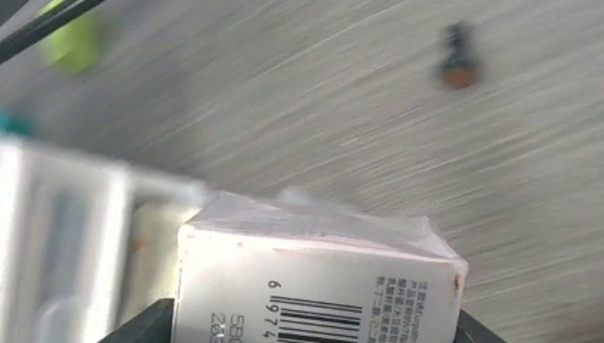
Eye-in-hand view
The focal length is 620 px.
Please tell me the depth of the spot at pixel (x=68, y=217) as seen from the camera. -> Approximately 33 centimeters.
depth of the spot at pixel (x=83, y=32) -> Approximately 49 centimeters.
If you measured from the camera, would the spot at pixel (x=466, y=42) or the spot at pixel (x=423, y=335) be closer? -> The spot at pixel (x=423, y=335).
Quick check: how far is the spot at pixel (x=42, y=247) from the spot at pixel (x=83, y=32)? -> Approximately 23 centimeters.
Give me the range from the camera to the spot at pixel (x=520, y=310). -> Approximately 29 centimeters.
